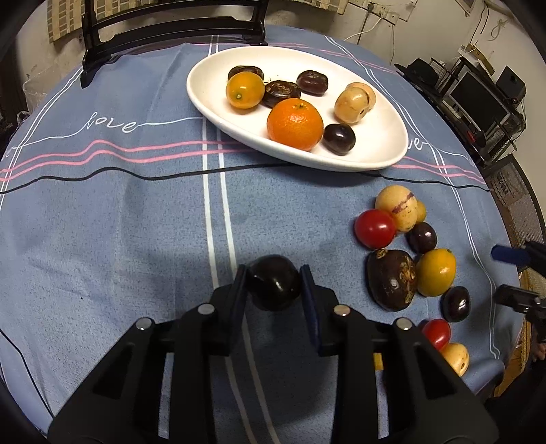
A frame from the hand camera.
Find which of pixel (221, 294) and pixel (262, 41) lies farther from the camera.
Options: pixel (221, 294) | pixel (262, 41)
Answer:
pixel (262, 41)
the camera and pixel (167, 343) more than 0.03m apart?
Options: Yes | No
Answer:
Yes
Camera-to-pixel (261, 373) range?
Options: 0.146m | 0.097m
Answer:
0.097m
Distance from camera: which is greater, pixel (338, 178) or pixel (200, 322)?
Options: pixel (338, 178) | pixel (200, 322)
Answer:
pixel (338, 178)
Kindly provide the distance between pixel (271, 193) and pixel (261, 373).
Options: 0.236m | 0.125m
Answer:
0.125m
